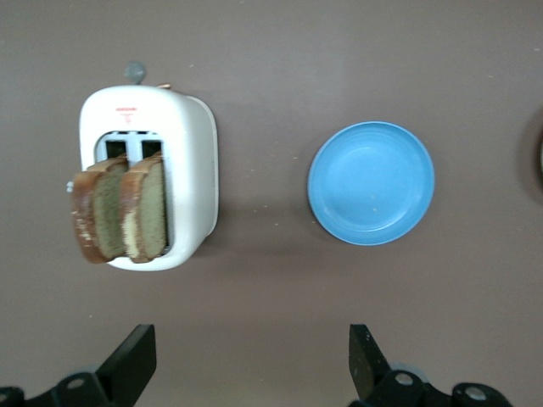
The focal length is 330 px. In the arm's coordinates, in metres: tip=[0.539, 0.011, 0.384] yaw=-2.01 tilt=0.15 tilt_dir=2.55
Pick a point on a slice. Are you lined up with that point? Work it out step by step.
Slice: at (97, 186)
Where the gripper would land: (273, 188)
Offset right in the image ≈ -0.168 m
Offset up in the image ≈ 0.047 m
Image right, in the arm's axes = (cos(yaw), sin(yaw)) = (cos(-2.01), sin(-2.01)) = (-0.425, -0.905)
Image up, in the arm's axes = (-sin(yaw), cos(yaw)) = (0.905, -0.425)
Move = offset right × image right + offset up × image up = -0.168 × (-0.425, -0.905) + 0.047 × (0.905, -0.425) = (0.114, 0.132) m
Target = tip + move = (0.539, 0.011) + (0.114, 0.132) = (0.653, 0.143) m
Distance to move = √(0.114² + 0.132²) = 0.174 m
Lined up (within 0.02 m)? 0.174 ≥ 0.02, so no
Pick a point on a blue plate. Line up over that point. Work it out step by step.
Blue plate: at (370, 186)
Where the gripper would land: (273, 188)
Offset right in the image ≈ 0.159 m
Offset up in the image ≈ 0.003 m
Image right, in the arm's axes = (cos(yaw), sin(yaw)) = (cos(-2.01), sin(-2.01)) = (-0.425, -0.905)
Image up, in the arm's axes = (-sin(yaw), cos(yaw)) = (0.905, -0.425)
Move = offset right × image right + offset up × image up = 0.159 × (-0.425, -0.905) + 0.003 × (0.905, -0.425) = (-0.065, -0.145) m
Target = tip + move = (0.539, 0.011) + (-0.065, -0.145) = (0.474, -0.134) m
Distance to move = √((-0.065)² + (-0.145)²) = 0.159 m
Already lined up (within 0.02 m)? 0.159 ≥ 0.02, so no
